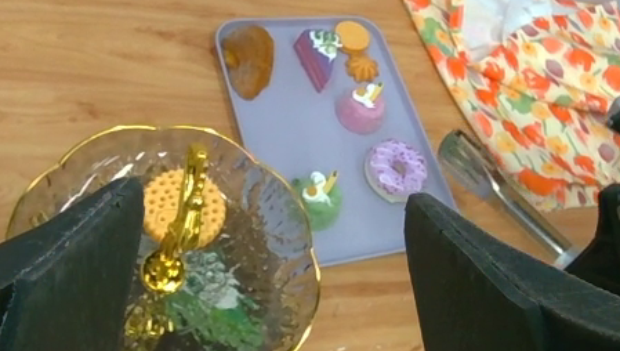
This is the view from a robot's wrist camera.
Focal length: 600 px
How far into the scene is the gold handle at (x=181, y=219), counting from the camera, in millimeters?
323 mm
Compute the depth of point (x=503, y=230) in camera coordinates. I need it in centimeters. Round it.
69 cm
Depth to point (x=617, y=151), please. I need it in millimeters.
789 mm
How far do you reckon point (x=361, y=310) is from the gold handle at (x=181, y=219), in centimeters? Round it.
31 cm
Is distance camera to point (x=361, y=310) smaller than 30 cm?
No
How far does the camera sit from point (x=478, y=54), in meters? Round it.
0.80 m
